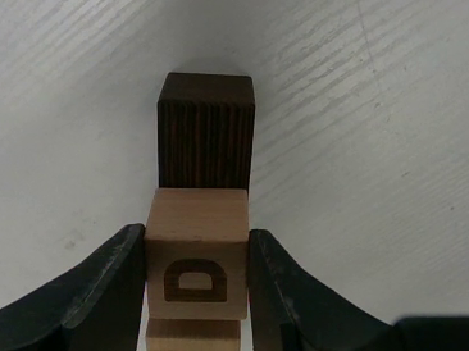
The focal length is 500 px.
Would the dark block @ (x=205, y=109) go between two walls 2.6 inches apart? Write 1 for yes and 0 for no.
1
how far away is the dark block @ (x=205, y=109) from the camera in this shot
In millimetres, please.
150 millimetres
